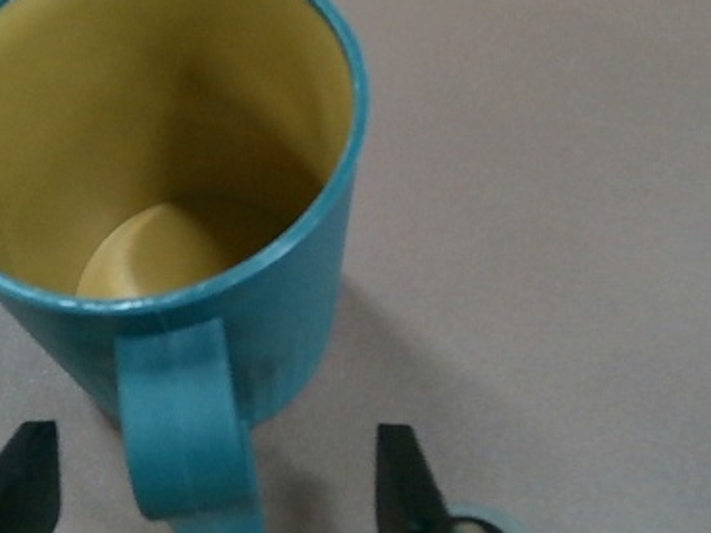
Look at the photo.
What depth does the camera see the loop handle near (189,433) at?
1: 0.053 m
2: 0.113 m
2
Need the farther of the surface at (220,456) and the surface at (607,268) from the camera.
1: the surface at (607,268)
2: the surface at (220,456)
1
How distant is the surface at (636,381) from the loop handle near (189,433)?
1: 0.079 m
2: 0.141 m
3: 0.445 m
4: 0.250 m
2
